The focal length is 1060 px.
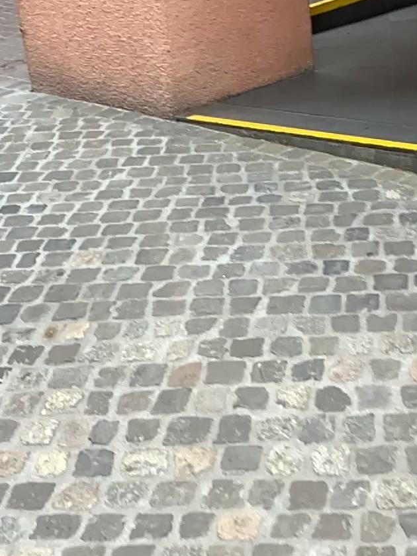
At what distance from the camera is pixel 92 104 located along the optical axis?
4739 mm

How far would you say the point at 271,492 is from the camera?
228 centimetres

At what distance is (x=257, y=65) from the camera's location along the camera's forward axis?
15.6 ft

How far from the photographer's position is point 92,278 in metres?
3.26

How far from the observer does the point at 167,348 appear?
113 inches

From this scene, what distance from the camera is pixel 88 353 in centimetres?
289

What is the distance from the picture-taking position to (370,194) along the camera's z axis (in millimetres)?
3519

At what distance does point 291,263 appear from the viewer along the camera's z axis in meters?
3.18

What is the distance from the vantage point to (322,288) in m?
3.03

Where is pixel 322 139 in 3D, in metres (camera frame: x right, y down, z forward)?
(0.43, -0.52, 3.95)

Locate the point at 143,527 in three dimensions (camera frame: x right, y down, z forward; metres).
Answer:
(-0.13, 0.52, 2.25)
